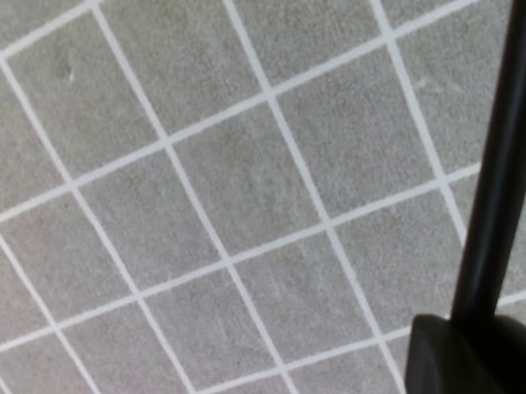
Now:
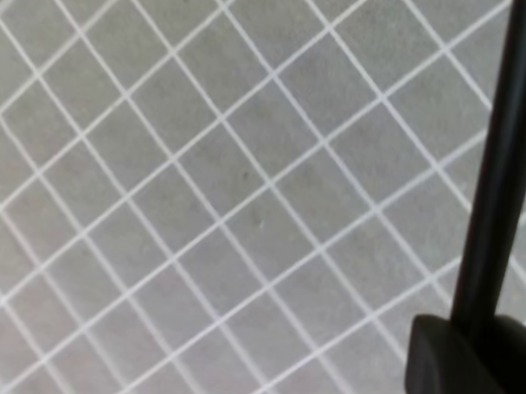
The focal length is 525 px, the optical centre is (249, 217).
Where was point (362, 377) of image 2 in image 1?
[199, 338]
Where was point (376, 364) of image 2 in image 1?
[222, 325]
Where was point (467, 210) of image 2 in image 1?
[417, 127]
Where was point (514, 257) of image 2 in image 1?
[465, 217]
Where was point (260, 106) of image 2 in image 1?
out of view
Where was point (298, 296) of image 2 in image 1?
[119, 209]
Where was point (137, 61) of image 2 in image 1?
out of view
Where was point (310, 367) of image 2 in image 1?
[125, 312]
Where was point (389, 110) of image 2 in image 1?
out of view
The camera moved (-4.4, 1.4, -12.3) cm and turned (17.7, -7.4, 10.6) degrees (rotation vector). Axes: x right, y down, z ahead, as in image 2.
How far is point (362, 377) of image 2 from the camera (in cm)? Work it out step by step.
In image 1: (199, 338)
Lens distortion: small
Without the rotation = (199, 338) rotated by (-17.7, 7.4, -10.6) degrees = (308, 529)
Shift in y = 529 − 377 = 152 px
Pixels from centre = 529 − 217 = 312 px
Depth = (focal length × move down − pixels from centre × move ahead) ÷ shift = (525 × 1.4 − 312 × (-12.3)) ÷ 152 = (735 − (-3837.6)) ÷ 152 = 4572.6 ÷ 152 = 30.1 cm
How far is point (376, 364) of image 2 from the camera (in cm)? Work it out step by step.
In image 1: (222, 325)
Lens distortion: small
Without the rotation = (222, 325) rotated by (-17.7, 7.4, -10.6) degrees = (330, 509)
Shift in y = 509 − 364 = 145 px
Pixels from centre = 509 − 217 = 292 px
Depth = (focal length × move down − pixels from centre × move ahead) ÷ shift = (525 × 1.4 − 292 × (-12.3)) ÷ 145 = (735 − (-3591.6)) ÷ 145 = 4326.6 ÷ 145 = 29.8 cm
